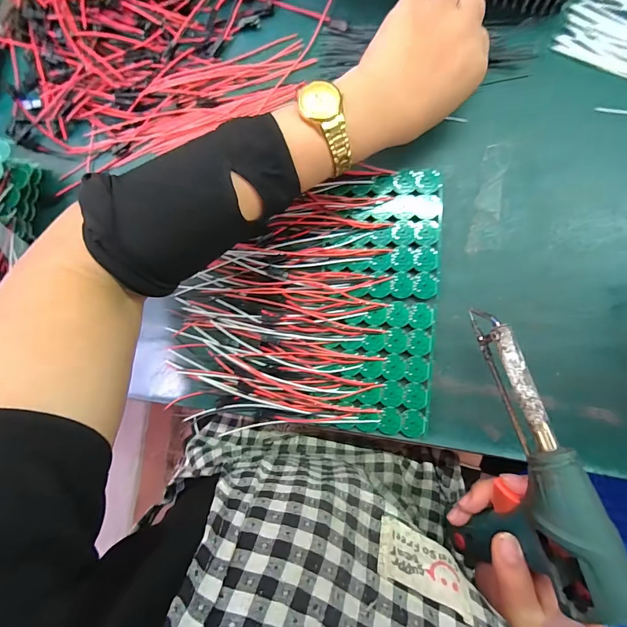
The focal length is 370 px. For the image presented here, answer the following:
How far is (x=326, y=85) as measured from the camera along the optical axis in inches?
9.02

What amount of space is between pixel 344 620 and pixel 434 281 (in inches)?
9.04

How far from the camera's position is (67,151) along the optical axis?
354 mm

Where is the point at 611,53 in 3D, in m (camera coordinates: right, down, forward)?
(0.242, -0.211, 0.298)

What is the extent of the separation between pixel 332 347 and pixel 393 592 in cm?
16.6

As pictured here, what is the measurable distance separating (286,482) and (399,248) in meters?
0.198

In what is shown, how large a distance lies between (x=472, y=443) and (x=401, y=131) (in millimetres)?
248

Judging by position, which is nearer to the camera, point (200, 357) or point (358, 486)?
point (358, 486)

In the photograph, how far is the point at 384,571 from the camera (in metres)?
0.206

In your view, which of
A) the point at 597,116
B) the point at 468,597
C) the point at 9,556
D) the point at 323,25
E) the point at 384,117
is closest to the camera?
the point at 9,556

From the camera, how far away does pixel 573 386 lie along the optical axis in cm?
29.0

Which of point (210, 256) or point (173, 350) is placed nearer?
point (210, 256)

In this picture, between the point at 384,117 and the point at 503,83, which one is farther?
the point at 503,83

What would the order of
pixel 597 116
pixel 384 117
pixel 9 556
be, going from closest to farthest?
1. pixel 9 556
2. pixel 384 117
3. pixel 597 116

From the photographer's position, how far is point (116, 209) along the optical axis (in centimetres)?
20.7

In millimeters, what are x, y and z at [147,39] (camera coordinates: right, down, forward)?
(-151, -250, 335)

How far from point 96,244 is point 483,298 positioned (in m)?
0.277

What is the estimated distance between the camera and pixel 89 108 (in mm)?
350

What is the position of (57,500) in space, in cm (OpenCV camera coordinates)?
(-10.5, 7.6, 15.0)

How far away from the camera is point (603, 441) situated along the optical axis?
0.284 meters

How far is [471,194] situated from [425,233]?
2.10 inches

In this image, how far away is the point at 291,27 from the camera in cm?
33.5

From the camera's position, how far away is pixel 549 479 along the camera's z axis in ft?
0.712
